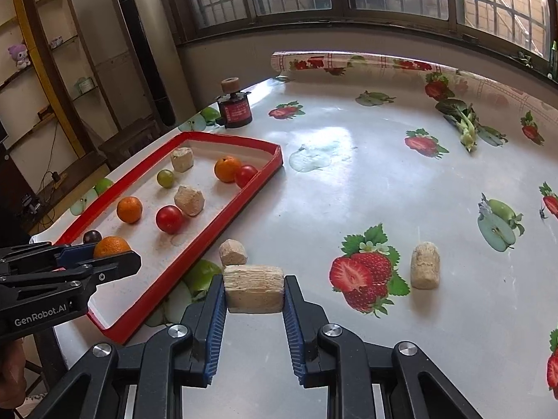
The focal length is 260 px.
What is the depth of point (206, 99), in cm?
202.7
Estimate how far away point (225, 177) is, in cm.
32.2
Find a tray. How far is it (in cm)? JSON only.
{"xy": [120, 306], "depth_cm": 22.7}
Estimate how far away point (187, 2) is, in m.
1.51
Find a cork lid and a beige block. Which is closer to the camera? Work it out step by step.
Cork lid: at (230, 85), depth ~ 40.4 cm
Beige block: at (253, 289), depth ~ 10.8 cm
Compare the depths: 10.8 < 40.4
Answer: beige block
